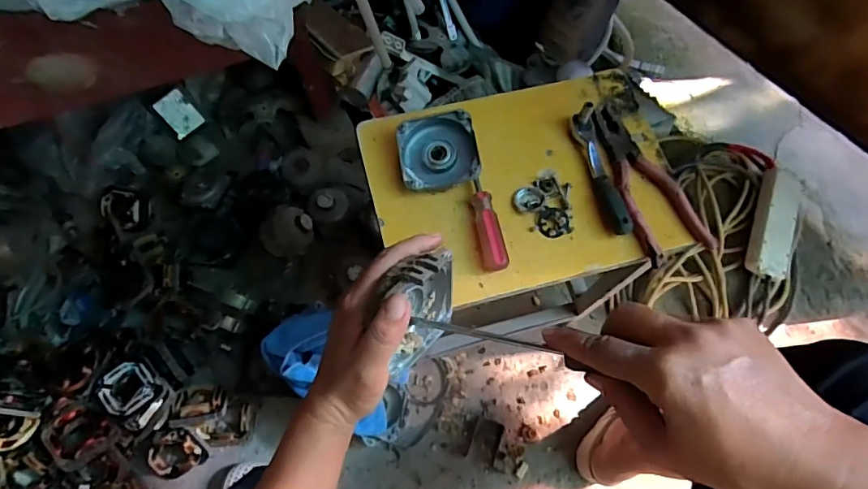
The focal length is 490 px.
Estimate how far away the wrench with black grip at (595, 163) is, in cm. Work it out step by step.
Edge pixels: (579, 111), (621, 235)
Actual size parallel to the image plane ≈ 14.2 cm
Size in the image = √((621 - 579)² + (235 - 111)²) = 131 px
Depth = focal length · actual size / size in the image = 490 · 14.2 / 131 = 53.1 cm
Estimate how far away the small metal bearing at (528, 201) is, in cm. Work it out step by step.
Edge pixels: (512, 199), (544, 199)
Actual size parallel to the image plane ≈ 3.5 cm
Size in the image = 544 - 512 = 32 px
Depth = focal length · actual size / size in the image = 490 · 3.5 / 32 = 53.6 cm
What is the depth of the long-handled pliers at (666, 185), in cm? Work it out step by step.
Edge pixels: (607, 107), (699, 243)
Actual size parallel to the image plane ≈ 18.0 cm
Size in the image = √((699 - 607)² + (243 - 107)²) = 164 px
Depth = focal length · actual size / size in the image = 490 · 18.0 / 164 = 53.8 cm
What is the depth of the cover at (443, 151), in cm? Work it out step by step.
Edge pixels: (398, 160), (476, 143)
Actual size parallel to the image plane ≈ 8.6 cm
Size in the image = √((476 - 398)² + (160 - 143)²) = 80 px
Depth = focal length · actual size / size in the image = 490 · 8.6 / 80 = 52.7 cm
